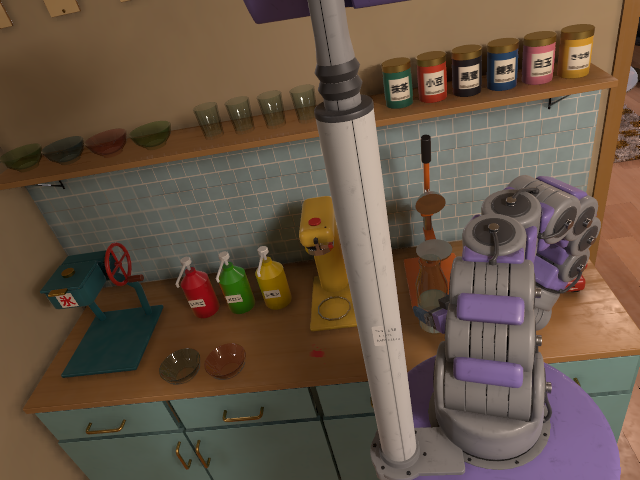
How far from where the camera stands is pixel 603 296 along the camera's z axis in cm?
132.5

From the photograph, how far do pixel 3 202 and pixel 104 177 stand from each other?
304 millimetres

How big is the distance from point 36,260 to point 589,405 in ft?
5.311

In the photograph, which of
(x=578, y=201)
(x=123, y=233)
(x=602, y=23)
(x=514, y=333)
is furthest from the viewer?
(x=123, y=233)

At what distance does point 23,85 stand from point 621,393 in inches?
74.29

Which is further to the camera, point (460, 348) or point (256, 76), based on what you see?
point (256, 76)

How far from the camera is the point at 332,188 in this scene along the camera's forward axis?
45.0 cm

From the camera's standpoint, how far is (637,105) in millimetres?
4094

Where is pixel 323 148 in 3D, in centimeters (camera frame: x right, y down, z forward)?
(0.3, -8.3, 42.9)

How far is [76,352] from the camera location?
1.528 metres

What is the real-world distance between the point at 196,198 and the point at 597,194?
1.304 metres

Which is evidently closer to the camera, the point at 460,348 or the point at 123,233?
the point at 460,348

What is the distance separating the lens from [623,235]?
2.788 meters

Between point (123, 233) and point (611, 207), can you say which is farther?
point (611, 207)

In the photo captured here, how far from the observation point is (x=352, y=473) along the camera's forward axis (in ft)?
5.060

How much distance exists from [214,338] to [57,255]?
0.688 meters

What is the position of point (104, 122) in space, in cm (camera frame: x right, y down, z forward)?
(-65.5, -35.7, 144.1)

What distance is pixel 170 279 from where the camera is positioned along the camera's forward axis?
178.8 centimetres

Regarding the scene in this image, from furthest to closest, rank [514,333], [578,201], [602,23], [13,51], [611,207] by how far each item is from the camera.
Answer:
1. [611,207]
2. [13,51]
3. [602,23]
4. [578,201]
5. [514,333]

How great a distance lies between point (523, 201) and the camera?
748mm

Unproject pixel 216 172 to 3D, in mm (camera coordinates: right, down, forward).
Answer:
(-333, -217, 1527)

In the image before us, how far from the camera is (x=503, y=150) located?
4.769 feet

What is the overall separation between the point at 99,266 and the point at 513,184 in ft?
3.911
